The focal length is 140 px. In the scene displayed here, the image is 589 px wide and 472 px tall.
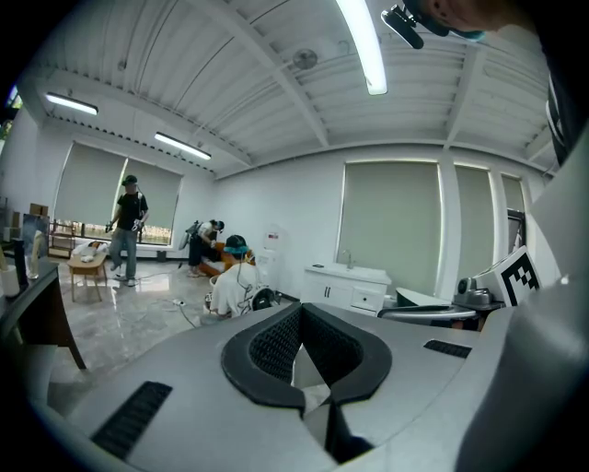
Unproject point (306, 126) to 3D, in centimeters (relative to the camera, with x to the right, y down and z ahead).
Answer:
(16.4, -183.7, 198.4)

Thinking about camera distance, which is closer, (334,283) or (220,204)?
(334,283)

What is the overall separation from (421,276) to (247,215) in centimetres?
363.0

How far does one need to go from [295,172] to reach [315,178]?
474mm

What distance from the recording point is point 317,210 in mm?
2419

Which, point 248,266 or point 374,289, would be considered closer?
point 248,266

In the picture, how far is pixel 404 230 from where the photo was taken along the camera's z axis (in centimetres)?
178.2

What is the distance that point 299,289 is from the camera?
2393mm

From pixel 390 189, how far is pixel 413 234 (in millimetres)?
787

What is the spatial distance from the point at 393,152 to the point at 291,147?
6.335ft

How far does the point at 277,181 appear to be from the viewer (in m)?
2.91

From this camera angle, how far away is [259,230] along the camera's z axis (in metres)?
2.98

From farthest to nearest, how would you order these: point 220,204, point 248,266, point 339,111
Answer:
point 220,204
point 339,111
point 248,266

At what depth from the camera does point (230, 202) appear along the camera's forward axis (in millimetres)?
3640

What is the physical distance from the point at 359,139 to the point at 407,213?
1396 millimetres

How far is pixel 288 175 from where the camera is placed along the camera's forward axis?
2.79 metres

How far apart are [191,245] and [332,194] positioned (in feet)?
10.26

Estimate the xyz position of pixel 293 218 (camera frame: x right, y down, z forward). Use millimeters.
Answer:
(-77, -324, 2624)

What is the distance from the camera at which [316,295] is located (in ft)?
5.52

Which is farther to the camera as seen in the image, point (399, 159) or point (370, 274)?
point (399, 159)

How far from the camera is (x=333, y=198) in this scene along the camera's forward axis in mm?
2311

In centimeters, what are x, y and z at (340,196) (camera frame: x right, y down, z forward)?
(74.3, -66.4, 225.4)

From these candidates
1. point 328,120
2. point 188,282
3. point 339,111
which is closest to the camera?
point 339,111
